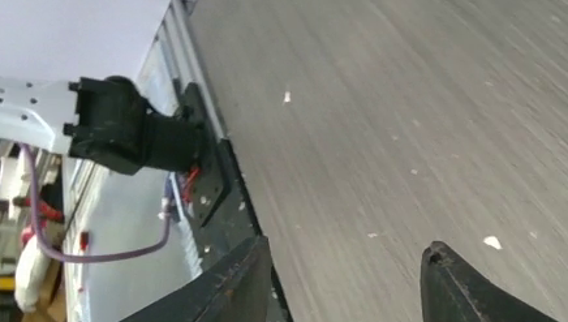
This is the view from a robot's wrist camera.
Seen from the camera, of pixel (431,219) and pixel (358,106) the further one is pixel (358,106).
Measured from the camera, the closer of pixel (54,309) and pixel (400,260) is pixel (400,260).
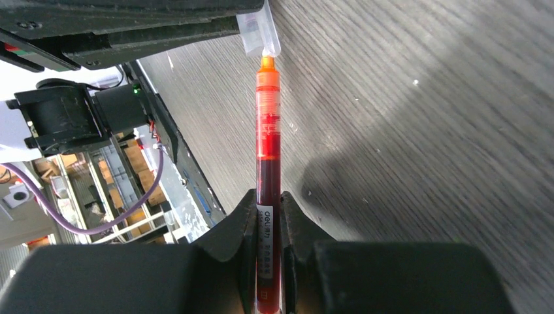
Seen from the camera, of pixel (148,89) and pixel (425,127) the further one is pixel (148,89).
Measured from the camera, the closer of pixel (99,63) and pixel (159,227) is pixel (99,63).
